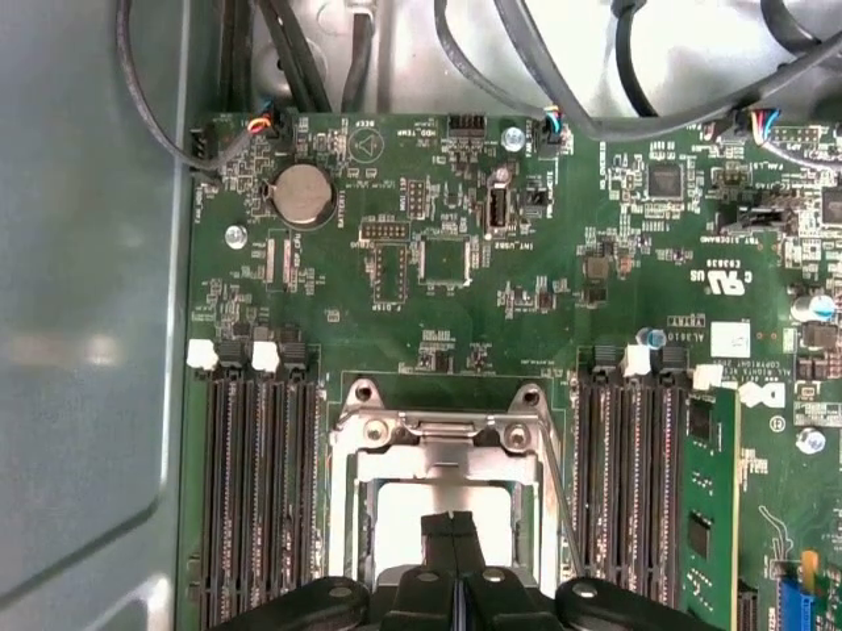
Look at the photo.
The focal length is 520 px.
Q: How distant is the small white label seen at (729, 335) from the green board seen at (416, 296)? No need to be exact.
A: 11 cm
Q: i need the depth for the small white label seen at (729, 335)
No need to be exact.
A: 17 cm
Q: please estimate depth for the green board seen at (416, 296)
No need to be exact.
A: 18 cm
